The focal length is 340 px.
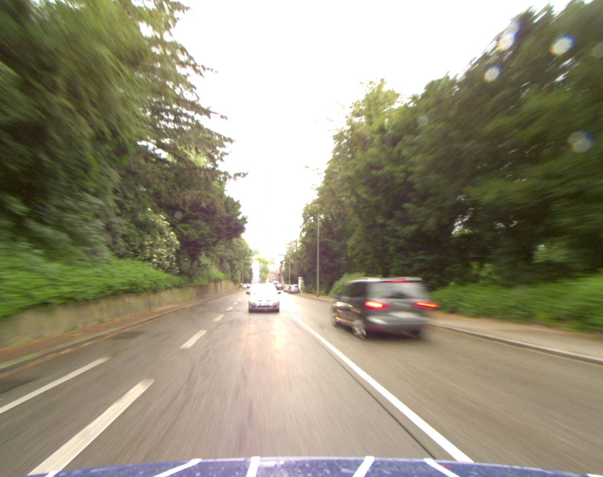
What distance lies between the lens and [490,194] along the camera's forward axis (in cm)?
1136

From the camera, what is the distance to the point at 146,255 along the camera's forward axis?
20247 millimetres

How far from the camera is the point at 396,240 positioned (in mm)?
18634

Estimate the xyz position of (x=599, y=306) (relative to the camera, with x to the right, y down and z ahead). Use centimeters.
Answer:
(705, 170, 900)

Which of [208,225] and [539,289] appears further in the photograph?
[208,225]

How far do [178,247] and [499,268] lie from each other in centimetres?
1840

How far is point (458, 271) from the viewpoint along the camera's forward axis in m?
16.2

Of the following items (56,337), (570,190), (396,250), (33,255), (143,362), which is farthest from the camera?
(396,250)

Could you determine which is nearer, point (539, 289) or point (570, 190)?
point (570, 190)

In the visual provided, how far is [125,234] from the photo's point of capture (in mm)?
18270

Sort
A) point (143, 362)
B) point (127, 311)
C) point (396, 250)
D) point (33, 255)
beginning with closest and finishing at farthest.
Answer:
point (143, 362) < point (33, 255) < point (127, 311) < point (396, 250)

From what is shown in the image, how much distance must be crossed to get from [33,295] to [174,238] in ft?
48.1

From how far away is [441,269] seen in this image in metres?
18.1

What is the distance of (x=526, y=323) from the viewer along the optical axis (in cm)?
1123

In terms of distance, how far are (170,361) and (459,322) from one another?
34.4 ft

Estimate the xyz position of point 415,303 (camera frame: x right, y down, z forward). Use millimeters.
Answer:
(2433, 1448, 7668)

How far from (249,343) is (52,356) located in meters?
4.81

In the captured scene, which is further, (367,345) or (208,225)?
(208,225)

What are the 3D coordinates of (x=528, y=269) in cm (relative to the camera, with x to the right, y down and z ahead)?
(760, 116, 1265)

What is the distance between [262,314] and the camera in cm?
1647

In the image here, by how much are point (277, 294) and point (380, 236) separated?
6951mm

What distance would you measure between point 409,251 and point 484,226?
4.96 m

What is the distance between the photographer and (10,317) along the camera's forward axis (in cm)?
706
